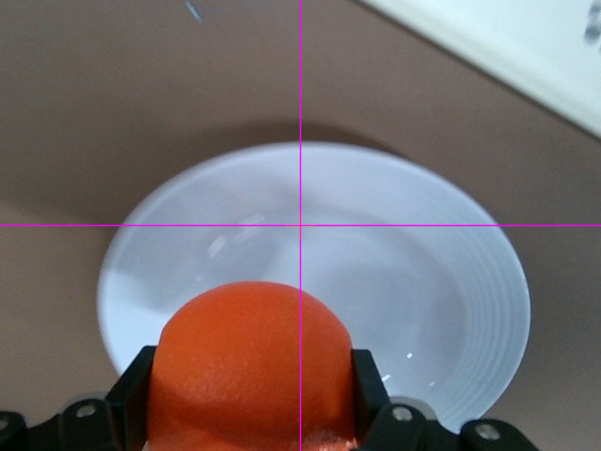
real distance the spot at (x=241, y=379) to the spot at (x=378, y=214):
12 centimetres.
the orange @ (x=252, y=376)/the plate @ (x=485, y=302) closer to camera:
The orange.
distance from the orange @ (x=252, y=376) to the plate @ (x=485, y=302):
16 centimetres.
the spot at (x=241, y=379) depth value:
12 centimetres.
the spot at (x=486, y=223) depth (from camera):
21 centimetres.
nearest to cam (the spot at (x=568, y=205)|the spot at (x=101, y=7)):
The spot at (x=101, y=7).
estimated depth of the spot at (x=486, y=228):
21 centimetres.
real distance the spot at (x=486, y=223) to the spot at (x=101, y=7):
20 centimetres.
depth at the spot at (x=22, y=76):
20 centimetres.
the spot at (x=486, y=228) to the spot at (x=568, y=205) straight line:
5 centimetres.
